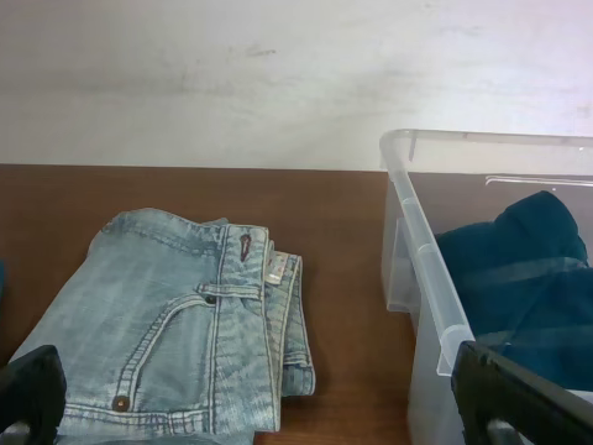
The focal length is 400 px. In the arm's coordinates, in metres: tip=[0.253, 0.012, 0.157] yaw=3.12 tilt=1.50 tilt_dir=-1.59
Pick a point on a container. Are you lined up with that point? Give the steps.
Container: at (462, 173)
Where the gripper would land if lowered straight down: below the picture
Error right in the picture ≈ 0.179 m
Error up in the picture ≈ 0.269 m
Picture right, in the arm's axes = (cos(yaw), sin(yaw)) = (cos(3.12), sin(3.12)) = (-1.000, 0.022)
Picture up, in the arm's axes = (-sin(yaw), cos(yaw)) = (-0.022, -1.000)
Move = error right × picture right + error up × picture up = 0.179 × (-1.000, 0.022) + 0.269 × (-0.022, -1.000) = (-0.185, -0.265) m
Target = tip + move = (0.253, 0.012) + (-0.185, -0.265) = (0.068, -0.253) m
Distance to move = √((-0.185)² + (-0.265)²) = 0.323 m
Lined up (within 0.02 m)? 0.323 ≥ 0.02, so no
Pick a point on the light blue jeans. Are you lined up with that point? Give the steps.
Light blue jeans: at (168, 323)
Where the gripper would land if lowered straight down: below the picture
Error right in the picture ≈ -0.069 m
Error up in the picture ≈ 0.155 m
Picture right, in the arm's axes = (cos(yaw), sin(yaw)) = (cos(3.12), sin(3.12)) = (-1.000, 0.022)
Picture up, in the arm's axes = (-sin(yaw), cos(yaw)) = (-0.022, -1.000)
Move = error right × picture right + error up × picture up = -0.069 × (-1.000, 0.022) + 0.155 × (-0.022, -1.000) = (0.066, -0.157) m
Target = tip + move = (0.253, 0.012) + (0.066, -0.157) = (0.319, -0.145) m
Distance to move = √(0.066² + (-0.157)²) = 0.170 m
Lined up (within 0.02 m)? 0.170 ≥ 0.02, so no
